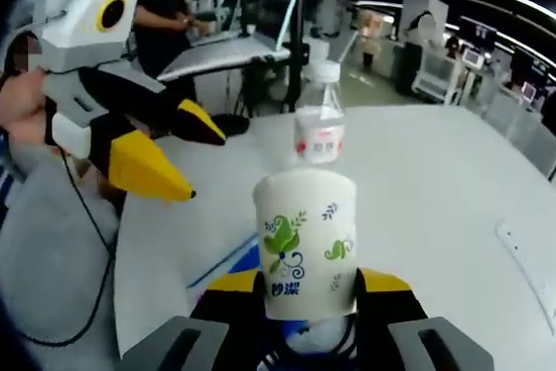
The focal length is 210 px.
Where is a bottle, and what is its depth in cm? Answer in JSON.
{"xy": [319, 122], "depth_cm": 22.2}
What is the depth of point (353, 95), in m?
2.684
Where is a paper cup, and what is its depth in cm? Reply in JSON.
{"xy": [304, 205], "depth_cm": 10.9}
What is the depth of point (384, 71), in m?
3.437
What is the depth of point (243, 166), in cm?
33.5
